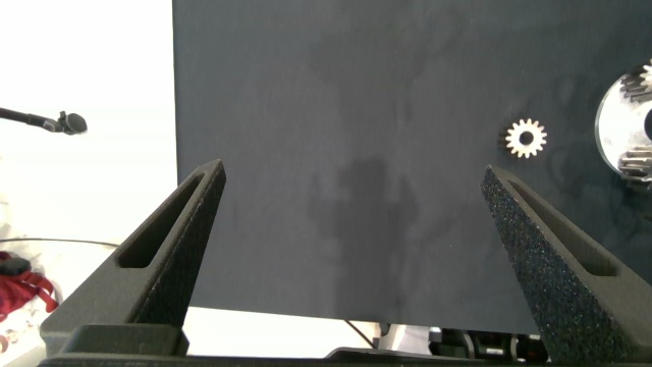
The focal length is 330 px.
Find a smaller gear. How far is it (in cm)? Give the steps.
Location: (526, 136)
Endpoints: (505, 138), (544, 138)
Span in pixels = 544 - 505 = 39 px
Physical span: about 4.1 cm
Depth = focal length * physical span / span in pixels = 330 * 4.1 / 39 = 34.7 cm
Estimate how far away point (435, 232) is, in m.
0.41
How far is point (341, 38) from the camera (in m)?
0.40
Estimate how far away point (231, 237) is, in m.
0.44
